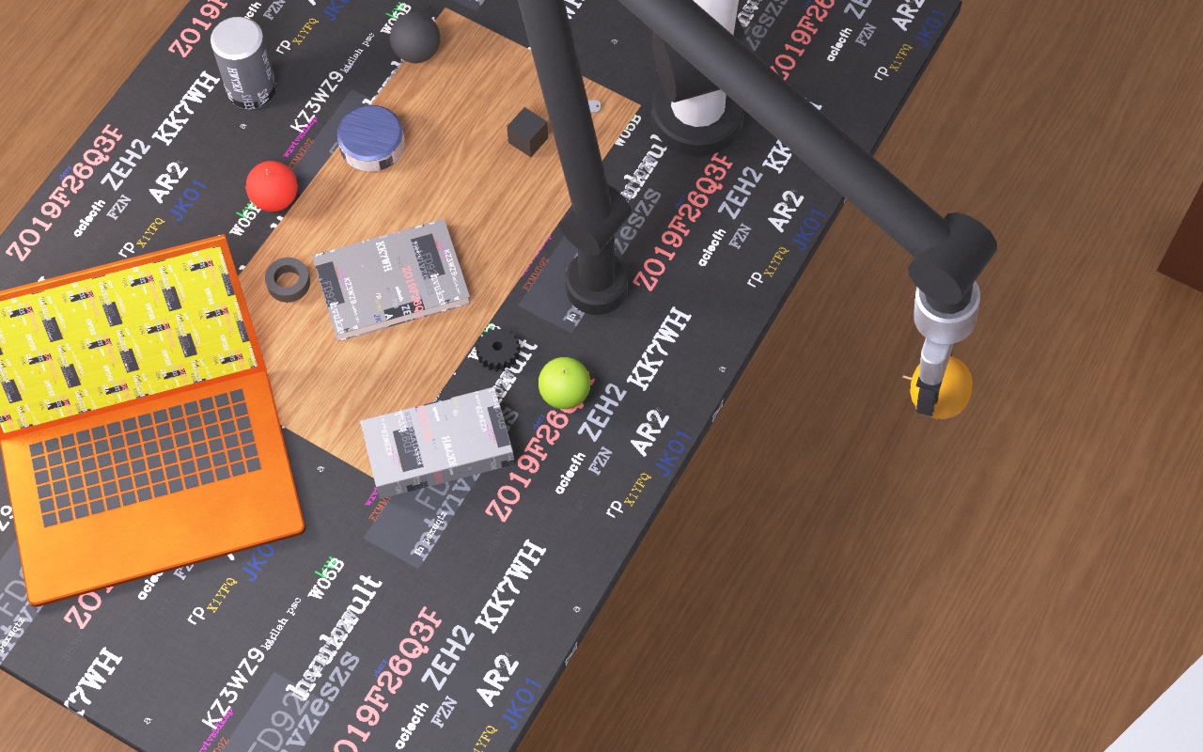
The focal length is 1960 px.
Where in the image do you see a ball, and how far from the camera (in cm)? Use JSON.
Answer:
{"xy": [414, 38], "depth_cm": 256.4}

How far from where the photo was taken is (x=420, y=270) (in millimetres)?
2462

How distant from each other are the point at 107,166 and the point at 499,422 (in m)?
0.65

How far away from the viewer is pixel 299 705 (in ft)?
7.36

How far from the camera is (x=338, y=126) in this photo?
2.54m

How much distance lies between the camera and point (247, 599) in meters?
2.30

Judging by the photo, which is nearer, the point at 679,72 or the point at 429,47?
the point at 679,72

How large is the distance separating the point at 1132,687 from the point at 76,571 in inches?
64.58

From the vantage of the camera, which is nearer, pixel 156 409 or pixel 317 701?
pixel 317 701

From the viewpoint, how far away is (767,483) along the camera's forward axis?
3.19 meters

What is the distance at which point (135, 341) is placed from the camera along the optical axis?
233.7cm

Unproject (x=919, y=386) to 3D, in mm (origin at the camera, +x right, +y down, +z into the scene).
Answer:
(324, 11, 1994)

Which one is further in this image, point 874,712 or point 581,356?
point 874,712

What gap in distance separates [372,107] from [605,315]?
418 mm

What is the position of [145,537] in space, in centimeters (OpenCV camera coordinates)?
(-53.9, 19.1, 231.8)

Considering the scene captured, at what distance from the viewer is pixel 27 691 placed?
3052mm

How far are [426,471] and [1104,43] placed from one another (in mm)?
1817

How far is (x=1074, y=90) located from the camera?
3.52 metres
